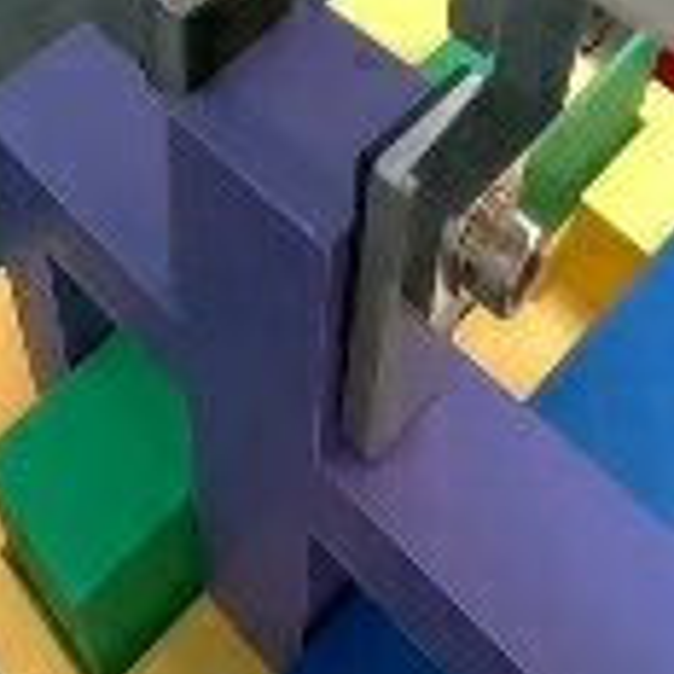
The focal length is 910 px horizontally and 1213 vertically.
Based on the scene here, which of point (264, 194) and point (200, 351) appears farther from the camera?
point (200, 351)

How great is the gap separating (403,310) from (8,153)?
0.09 meters

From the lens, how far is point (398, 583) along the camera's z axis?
14.2 cm

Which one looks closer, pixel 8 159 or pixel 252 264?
pixel 252 264

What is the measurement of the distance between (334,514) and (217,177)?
45 millimetres

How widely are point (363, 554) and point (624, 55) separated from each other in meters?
0.15

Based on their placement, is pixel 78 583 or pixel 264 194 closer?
pixel 264 194

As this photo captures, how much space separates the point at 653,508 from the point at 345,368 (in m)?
0.08

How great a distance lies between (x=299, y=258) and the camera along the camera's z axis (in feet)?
0.41

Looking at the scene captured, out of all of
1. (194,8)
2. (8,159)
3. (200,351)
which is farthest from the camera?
(8,159)

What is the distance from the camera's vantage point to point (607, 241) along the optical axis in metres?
0.27

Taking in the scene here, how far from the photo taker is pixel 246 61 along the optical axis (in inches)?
5.48

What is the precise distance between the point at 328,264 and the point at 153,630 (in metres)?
0.10

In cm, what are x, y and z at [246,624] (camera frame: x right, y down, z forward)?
(-2.0, 4.7, 19.4)

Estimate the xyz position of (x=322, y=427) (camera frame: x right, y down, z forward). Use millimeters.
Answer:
(-2, 11, 140)

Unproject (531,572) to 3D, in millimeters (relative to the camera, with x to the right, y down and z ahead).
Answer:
(29, 26, 137)

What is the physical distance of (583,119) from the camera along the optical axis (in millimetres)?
249

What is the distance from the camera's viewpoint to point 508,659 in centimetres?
13.0

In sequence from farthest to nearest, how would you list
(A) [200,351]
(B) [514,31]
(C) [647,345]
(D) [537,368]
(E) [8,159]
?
1. (D) [537,368]
2. (C) [647,345]
3. (E) [8,159]
4. (A) [200,351]
5. (B) [514,31]

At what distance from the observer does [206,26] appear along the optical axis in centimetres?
13.4

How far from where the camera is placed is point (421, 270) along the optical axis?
0.12 metres

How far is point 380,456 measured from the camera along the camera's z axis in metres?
0.14

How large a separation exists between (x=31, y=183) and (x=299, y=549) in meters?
0.07
